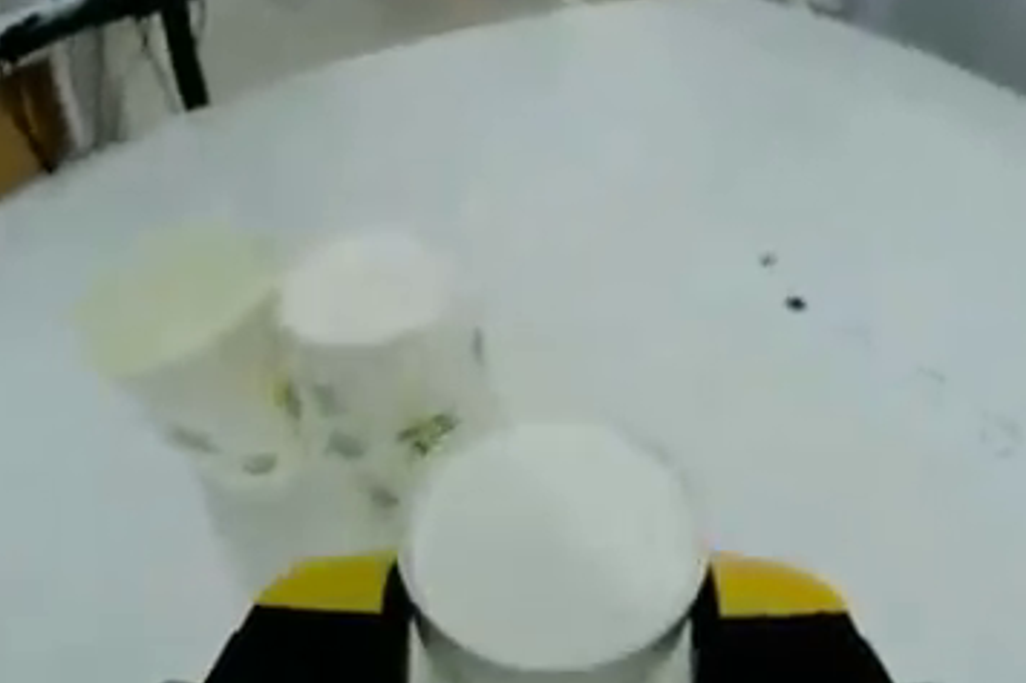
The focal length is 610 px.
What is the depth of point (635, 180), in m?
0.367
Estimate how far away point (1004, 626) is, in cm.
14.1
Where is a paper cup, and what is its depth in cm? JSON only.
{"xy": [387, 364], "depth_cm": 14.6}
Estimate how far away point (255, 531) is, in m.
0.185
